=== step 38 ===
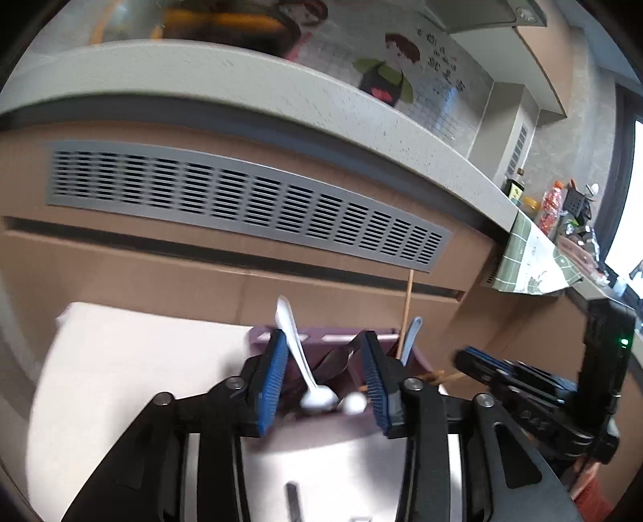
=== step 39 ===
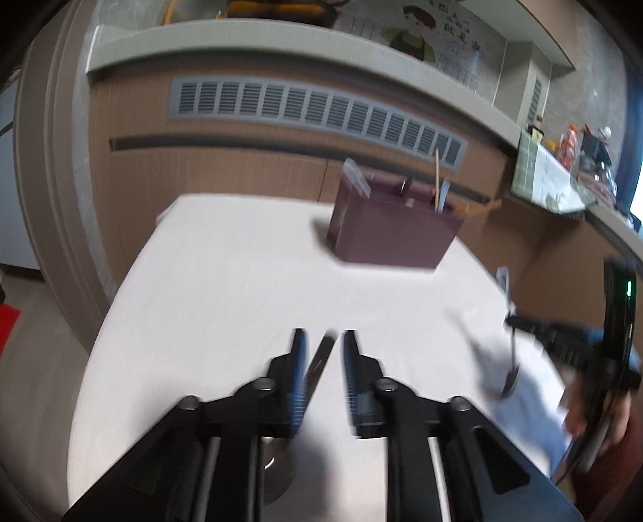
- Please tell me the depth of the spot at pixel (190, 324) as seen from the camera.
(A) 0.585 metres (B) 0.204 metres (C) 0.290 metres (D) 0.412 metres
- (B)
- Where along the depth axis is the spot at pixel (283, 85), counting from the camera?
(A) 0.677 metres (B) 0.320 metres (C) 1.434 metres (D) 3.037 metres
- (B)
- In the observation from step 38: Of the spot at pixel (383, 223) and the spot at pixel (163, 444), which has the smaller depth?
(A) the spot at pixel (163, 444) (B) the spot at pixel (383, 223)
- (A)
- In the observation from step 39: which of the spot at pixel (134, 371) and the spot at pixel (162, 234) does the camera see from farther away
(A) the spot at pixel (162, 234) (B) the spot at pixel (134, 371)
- (A)
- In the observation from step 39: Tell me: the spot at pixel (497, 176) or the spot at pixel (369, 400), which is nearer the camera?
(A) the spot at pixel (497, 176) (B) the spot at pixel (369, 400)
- (B)
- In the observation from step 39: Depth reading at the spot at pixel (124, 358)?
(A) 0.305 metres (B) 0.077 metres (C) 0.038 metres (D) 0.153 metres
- (D)
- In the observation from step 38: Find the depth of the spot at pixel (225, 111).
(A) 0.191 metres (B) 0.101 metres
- (A)
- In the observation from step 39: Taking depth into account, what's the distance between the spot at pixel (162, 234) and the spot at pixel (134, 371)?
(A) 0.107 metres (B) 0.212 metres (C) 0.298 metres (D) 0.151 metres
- (B)
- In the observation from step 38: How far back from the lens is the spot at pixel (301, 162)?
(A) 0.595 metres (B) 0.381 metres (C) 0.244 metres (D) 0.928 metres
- (C)
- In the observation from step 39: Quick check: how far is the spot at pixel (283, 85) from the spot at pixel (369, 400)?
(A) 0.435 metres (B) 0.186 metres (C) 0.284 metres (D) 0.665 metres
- (A)
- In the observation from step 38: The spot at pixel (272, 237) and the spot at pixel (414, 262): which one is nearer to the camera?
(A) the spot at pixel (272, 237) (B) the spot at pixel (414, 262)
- (A)
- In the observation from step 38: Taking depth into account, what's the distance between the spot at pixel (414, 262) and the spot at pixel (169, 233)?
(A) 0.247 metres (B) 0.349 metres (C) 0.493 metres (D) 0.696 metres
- (B)
